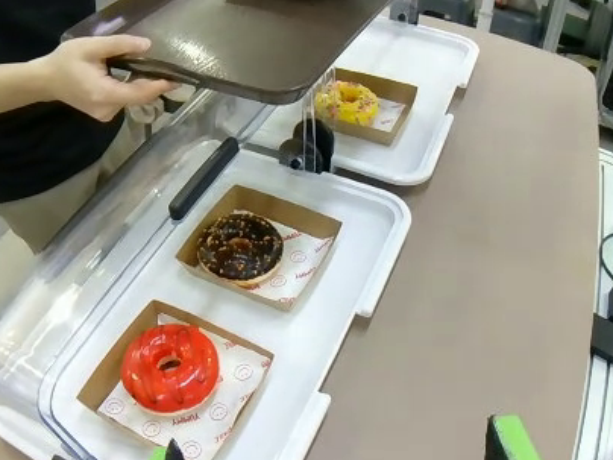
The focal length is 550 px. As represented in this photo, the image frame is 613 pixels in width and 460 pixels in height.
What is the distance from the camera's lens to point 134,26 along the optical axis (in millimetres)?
567

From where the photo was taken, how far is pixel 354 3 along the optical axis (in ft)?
1.967

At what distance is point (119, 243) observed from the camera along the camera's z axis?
382mm

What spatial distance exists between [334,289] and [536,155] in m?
0.408

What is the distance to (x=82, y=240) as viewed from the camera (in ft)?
1.278

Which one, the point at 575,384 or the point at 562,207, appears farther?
the point at 562,207

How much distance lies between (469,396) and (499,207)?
0.929 feet

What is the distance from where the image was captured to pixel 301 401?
0.490 metres

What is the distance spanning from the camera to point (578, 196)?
28.31 inches

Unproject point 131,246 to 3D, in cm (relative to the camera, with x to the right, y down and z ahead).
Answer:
(-12.5, 1.1, 38.1)

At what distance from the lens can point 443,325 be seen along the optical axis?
22.23 inches

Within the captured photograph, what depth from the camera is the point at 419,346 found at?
0.545 meters

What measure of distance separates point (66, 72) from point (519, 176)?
592 mm

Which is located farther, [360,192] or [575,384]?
[360,192]

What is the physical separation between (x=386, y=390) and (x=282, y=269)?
6.87 inches

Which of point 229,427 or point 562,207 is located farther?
point 562,207

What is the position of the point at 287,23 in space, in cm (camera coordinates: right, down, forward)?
(-1.9, -22.1, 56.0)
